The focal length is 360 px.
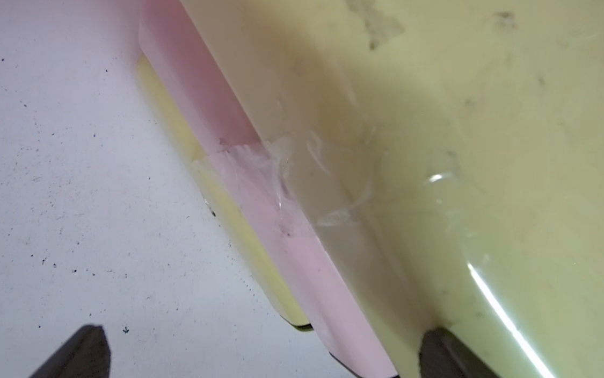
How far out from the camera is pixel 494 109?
0.093 meters

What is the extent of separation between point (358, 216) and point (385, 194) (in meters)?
0.013

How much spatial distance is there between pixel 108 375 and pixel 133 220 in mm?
176

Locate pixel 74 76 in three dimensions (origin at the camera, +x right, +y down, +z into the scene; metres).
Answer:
(-0.165, -0.077, 0.241)

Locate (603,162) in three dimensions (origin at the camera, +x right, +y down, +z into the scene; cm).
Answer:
(9.0, -0.8, 11.6)

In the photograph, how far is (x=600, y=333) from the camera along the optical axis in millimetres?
108

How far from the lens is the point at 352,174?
91 mm

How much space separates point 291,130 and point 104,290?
0.218 meters

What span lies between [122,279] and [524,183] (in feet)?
0.826

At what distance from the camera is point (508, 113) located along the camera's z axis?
0.095m

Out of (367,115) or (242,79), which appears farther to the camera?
(242,79)

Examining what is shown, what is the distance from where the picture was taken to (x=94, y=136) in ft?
0.812

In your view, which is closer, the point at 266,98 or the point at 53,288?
the point at 266,98

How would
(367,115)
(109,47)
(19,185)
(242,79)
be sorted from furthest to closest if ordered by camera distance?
(109,47), (19,185), (242,79), (367,115)

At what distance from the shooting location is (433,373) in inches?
3.93

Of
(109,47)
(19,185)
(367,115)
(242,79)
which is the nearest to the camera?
(367,115)

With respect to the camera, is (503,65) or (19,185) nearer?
(503,65)

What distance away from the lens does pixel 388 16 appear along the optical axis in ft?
0.259

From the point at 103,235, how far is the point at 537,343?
0.822ft

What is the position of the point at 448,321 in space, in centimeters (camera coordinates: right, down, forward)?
(3.5, 3.0, 9.5)

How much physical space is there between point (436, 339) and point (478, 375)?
0.014 meters

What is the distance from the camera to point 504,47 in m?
0.095

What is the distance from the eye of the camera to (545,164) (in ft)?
0.333
